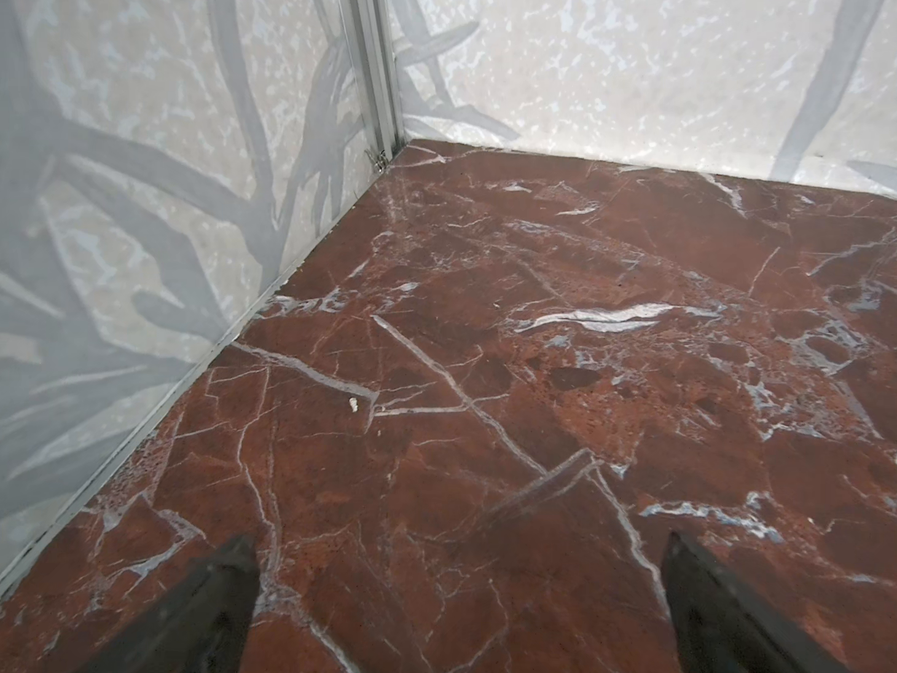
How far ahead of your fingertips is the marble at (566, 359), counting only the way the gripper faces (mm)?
~141mm

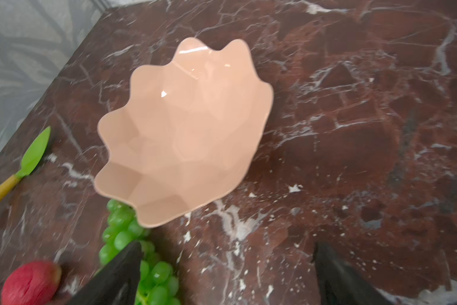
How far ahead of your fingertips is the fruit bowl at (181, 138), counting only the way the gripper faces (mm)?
~220mm

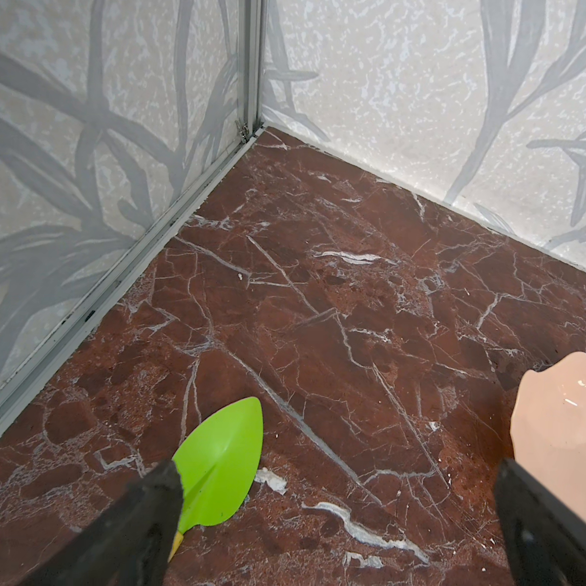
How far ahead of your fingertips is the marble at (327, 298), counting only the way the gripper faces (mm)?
~313mm

